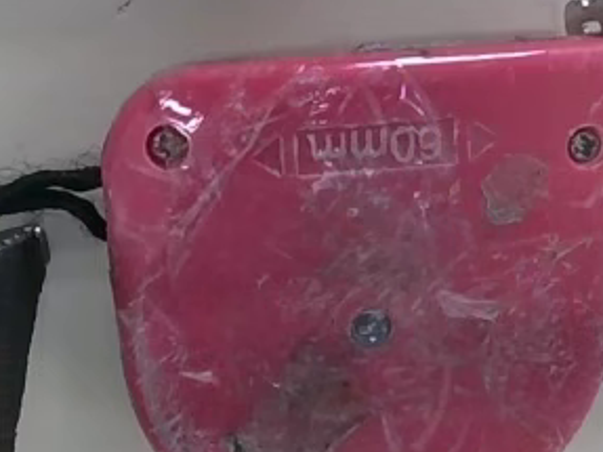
* **point (488, 303) distance from viewpoint:** 9.5 cm
* **depth to the red tape measure at (362, 324):** 9.4 cm
* **distance camera to point (257, 219):** 8.9 cm
* **point (513, 276) camera range:** 9.5 cm
